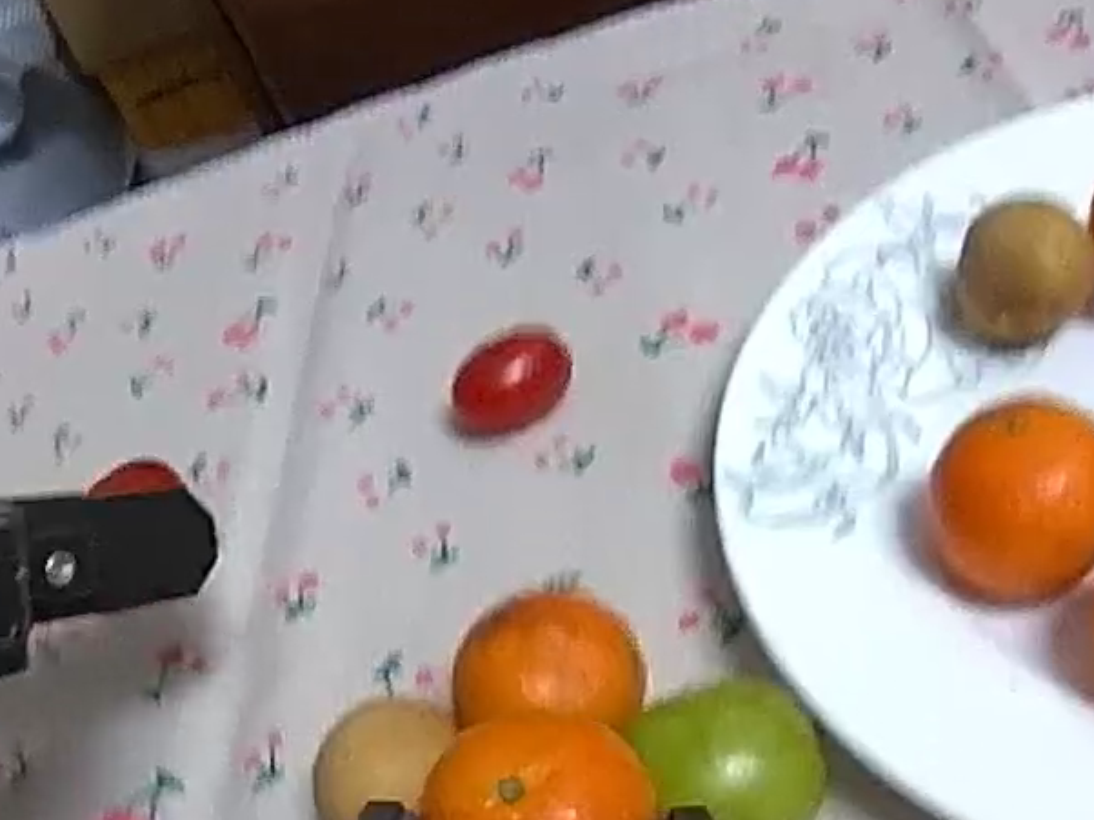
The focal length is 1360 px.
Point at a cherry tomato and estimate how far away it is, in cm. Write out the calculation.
Position in the image: (511, 384)
Edge pixels: (453, 410), (567, 353)
Apparent size = sqrt((567 - 453)^2 + (410 - 353)^2) = 127 px
Real size ≈ 2.7 cm
Distance from the camera = focal length * real size / apparent size = 1360 * 2.7 / 127 = 28.9 cm
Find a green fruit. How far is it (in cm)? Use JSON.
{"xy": [733, 744], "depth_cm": 19.0}
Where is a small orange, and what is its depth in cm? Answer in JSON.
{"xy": [542, 810], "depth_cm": 14.0}
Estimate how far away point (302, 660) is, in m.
0.27
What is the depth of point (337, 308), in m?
0.35
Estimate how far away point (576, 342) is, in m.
0.31
